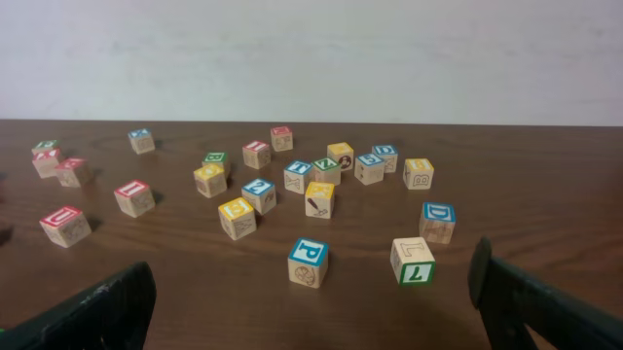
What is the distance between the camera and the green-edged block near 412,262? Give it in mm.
Approximately 278 mm.

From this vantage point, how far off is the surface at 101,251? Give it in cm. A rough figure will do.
Approximately 34 cm.

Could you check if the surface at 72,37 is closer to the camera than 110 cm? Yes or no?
Yes.

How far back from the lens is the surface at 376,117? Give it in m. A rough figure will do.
Approximately 0.60 m.

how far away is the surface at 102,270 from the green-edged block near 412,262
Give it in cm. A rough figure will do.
Approximately 30 cm.

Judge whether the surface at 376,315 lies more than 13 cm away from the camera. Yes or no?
Yes.

